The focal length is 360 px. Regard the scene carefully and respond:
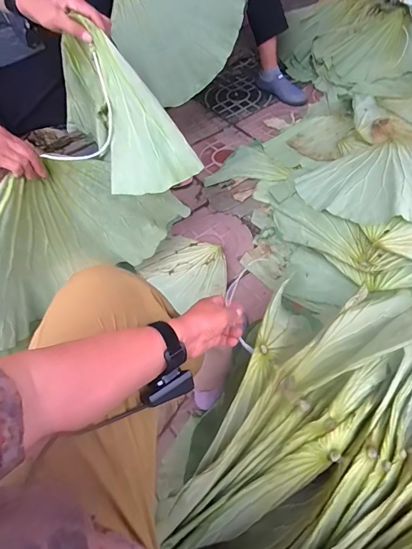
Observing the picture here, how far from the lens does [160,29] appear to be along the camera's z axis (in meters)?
1.143

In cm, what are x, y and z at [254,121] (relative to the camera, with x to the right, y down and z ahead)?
(22.0, -66.9, 151.7)

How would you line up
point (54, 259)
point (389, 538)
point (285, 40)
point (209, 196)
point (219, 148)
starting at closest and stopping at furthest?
point (389, 538)
point (54, 259)
point (209, 196)
point (219, 148)
point (285, 40)

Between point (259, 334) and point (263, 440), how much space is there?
0.171m

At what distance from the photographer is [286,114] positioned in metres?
1.481

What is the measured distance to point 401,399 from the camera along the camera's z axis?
0.602 m

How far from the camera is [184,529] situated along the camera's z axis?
0.607 metres

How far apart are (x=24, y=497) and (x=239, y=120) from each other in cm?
153.7

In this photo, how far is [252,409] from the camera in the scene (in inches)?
23.54

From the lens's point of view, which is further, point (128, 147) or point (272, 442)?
point (128, 147)

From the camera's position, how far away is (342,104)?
56.14 inches

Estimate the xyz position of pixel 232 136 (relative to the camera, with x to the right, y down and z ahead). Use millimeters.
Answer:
(118, -566, 1438)

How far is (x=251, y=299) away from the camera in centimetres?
101.7

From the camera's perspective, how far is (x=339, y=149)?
113.4 centimetres

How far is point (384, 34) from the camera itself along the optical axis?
4.717 feet

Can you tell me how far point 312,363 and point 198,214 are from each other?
0.716 m

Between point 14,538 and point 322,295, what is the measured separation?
812 mm

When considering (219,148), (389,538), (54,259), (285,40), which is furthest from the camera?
(285,40)

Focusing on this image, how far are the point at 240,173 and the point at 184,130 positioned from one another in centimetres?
39.4

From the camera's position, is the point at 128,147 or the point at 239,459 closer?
the point at 239,459

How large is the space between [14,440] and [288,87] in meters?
1.629

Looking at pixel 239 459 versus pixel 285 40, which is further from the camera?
pixel 285 40

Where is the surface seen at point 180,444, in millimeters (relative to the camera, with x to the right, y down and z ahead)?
(-45, 370, 826)
